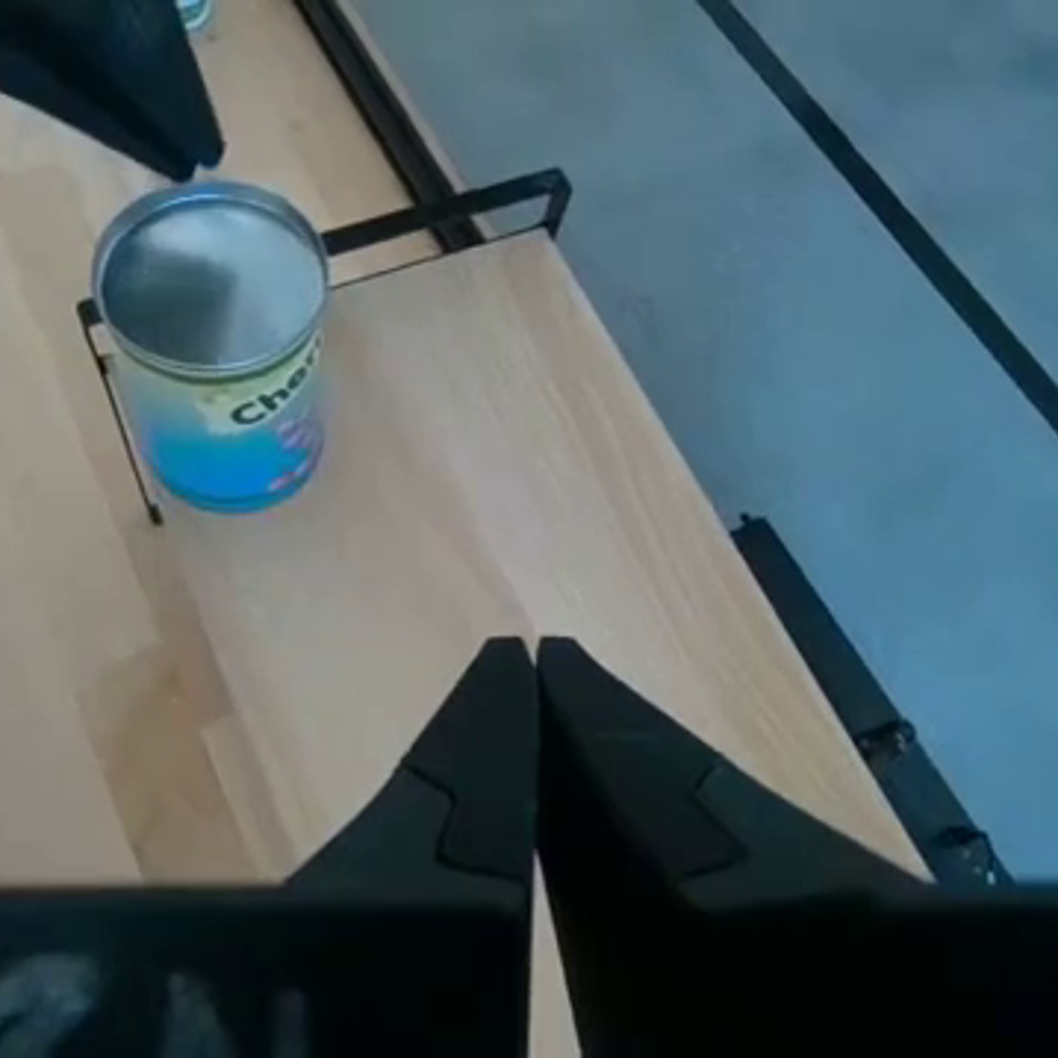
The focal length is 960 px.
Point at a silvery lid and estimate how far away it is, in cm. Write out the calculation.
Position in the image: (210, 251)
Edges: (92, 279), (325, 279)
Size in the image = 325 − 92 = 233 px
Actual size ≈ 6.7 cm
Depth = focal length × actual size ÷ size in the image = 960 × 6.7 ÷ 233 = 27.6 cm
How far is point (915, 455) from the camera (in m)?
1.58
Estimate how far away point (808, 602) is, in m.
0.90
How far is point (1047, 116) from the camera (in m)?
1.95
